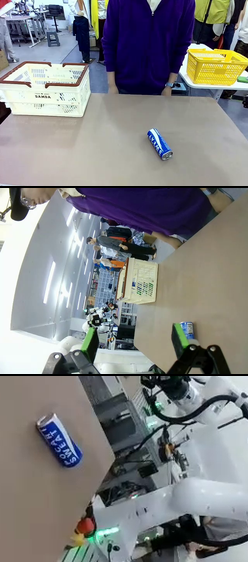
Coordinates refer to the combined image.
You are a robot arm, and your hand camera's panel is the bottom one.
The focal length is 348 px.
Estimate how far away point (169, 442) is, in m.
3.187
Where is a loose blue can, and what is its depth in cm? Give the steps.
Pixel: (58, 442)
Edges: (49, 449), (69, 435)
Span in the image = √((69 − 49)² + (449 − 435)²) = 24 px
Real span ≈ 5.6 cm
Depth = focal length × real span ÷ span in the image = 348 × 5.6 ÷ 24 = 81.2 cm
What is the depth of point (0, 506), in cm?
54.0
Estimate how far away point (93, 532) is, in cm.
108.0
